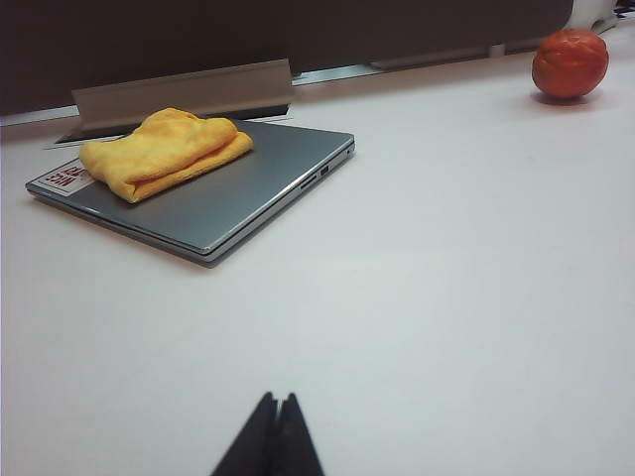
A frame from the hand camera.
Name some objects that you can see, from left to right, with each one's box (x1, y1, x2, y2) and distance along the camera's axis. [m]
1. gray laptop: [26, 120, 354, 266], 0.394 m
2. yellow cloth: [79, 108, 253, 202], 0.475 m
3. red round fruit: [532, 29, 609, 99], 0.483 m

